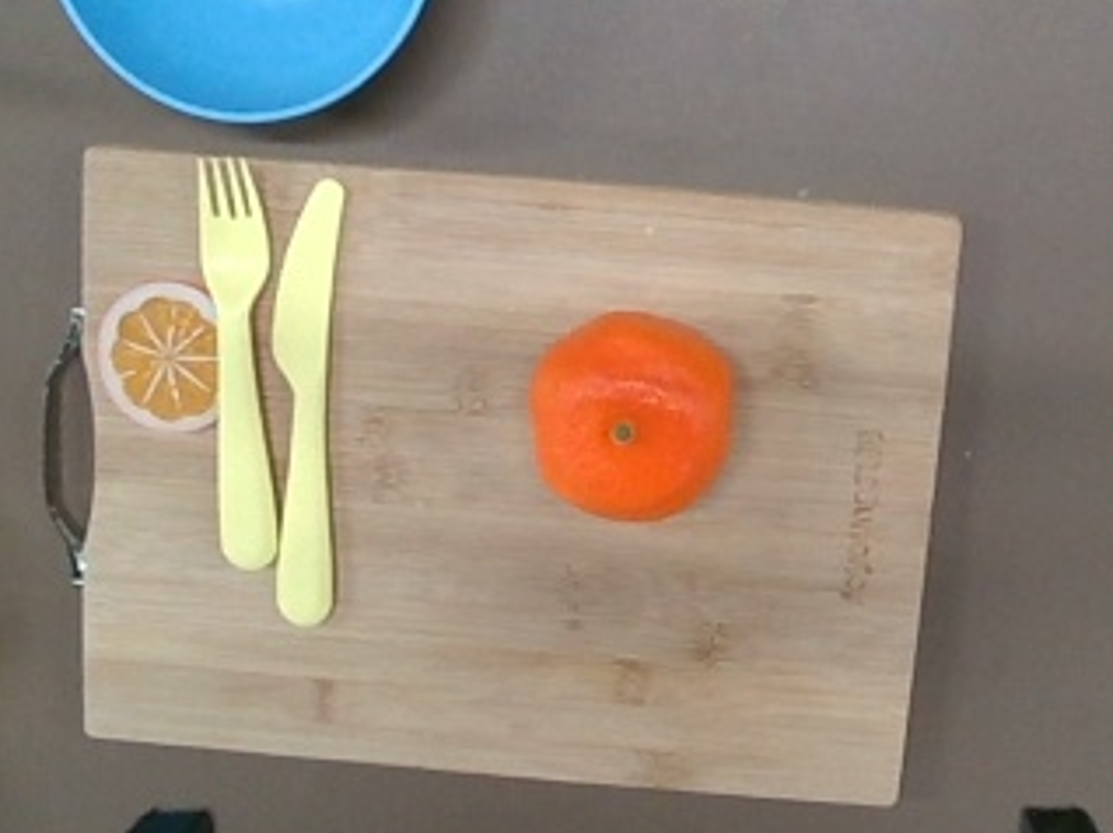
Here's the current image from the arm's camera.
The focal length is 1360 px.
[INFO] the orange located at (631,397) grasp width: 0.068 m
